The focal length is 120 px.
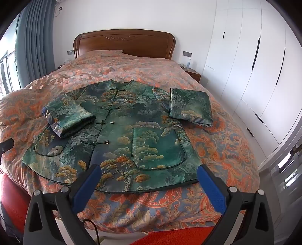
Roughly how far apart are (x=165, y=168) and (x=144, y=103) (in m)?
0.313

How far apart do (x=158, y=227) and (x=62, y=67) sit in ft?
6.174

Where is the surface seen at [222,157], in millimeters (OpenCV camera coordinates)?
(267, 96, 342)

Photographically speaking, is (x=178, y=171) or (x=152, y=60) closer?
(x=178, y=171)

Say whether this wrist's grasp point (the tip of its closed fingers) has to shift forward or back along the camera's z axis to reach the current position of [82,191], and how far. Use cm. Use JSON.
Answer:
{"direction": "back", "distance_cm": 6.2}

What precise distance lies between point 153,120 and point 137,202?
0.274 meters

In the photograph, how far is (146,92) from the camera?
1.929ft

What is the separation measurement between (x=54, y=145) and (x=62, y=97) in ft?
1.002

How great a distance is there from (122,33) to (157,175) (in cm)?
209.4

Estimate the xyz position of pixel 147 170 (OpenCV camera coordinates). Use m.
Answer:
(-0.001, 0.096, 0.263)

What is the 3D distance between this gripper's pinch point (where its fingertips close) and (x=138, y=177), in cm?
14.1

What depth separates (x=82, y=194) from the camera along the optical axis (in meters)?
0.065

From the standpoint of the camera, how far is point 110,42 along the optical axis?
1416mm

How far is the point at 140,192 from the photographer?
0.220 m

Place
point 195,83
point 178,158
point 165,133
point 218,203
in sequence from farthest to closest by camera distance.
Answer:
point 195,83 → point 165,133 → point 178,158 → point 218,203

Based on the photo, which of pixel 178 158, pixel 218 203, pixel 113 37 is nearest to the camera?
pixel 218 203

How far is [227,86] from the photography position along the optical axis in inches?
54.14

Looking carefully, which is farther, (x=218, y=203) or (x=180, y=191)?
(x=180, y=191)

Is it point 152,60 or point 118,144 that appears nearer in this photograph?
point 118,144

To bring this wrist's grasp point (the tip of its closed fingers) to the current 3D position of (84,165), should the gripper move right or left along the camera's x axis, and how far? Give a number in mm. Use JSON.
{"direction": "left", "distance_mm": 156}

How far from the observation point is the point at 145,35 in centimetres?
143.7

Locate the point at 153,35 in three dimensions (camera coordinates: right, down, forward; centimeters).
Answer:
(8.6, -161.0, 145.1)

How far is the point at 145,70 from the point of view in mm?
1012

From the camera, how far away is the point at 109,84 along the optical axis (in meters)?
0.599

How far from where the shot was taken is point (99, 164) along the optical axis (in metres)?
0.251

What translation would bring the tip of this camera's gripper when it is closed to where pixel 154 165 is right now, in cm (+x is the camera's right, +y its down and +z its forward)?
(1.4, 5.1, 14.4)

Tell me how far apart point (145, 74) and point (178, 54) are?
1462 mm
